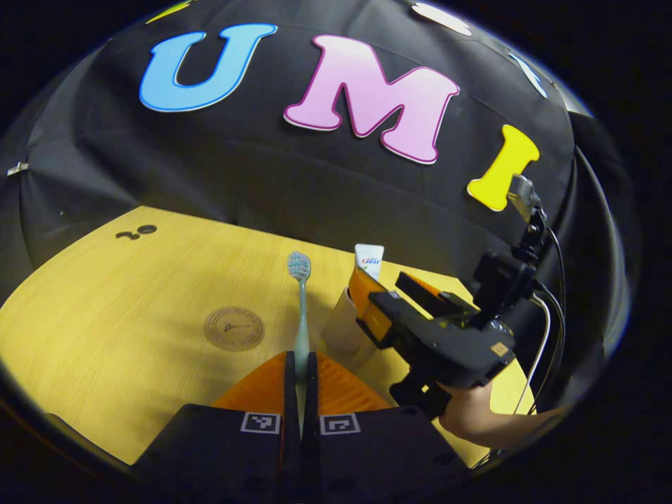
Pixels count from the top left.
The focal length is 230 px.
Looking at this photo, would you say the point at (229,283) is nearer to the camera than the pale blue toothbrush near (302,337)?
No.
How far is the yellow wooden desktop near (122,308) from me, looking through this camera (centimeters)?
The camera is 21.0 centimeters from the yellow wooden desktop near (122,308).
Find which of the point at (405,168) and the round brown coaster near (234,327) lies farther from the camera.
I think the point at (405,168).
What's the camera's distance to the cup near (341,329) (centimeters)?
It's roughly 28.7 centimeters from the lens.
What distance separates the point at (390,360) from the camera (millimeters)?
That's 322 millimeters.
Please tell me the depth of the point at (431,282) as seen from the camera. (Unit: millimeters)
Depth: 630 millimeters.
